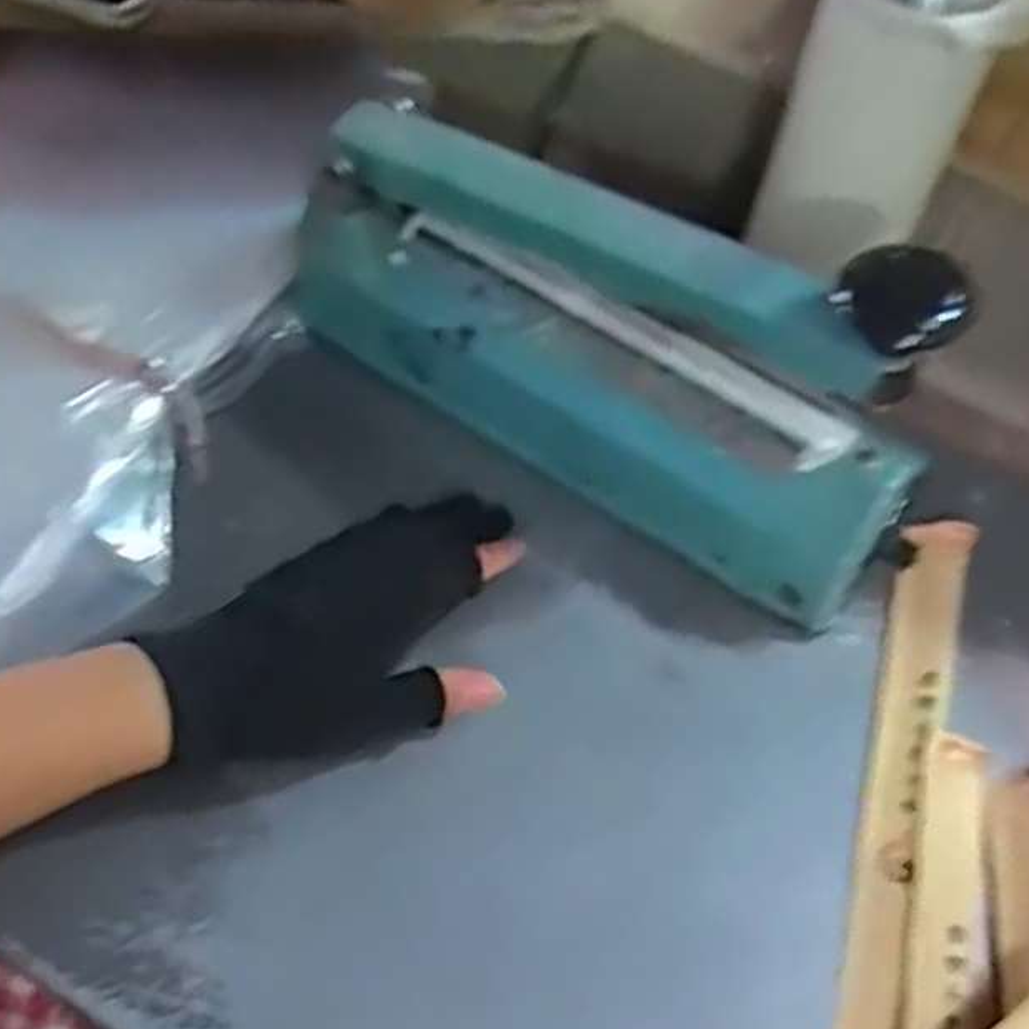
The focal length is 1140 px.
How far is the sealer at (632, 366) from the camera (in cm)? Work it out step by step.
Opposite edges: (293, 278), (925, 462)
Physical size ≈ 28.1 cm
Size in pixels = √((925 − 293)² + (462 − 278)²) = 658 px
Depth = focal length × physical size ÷ size in pixels = 1140 × 28.1 ÷ 658 = 48.7 cm
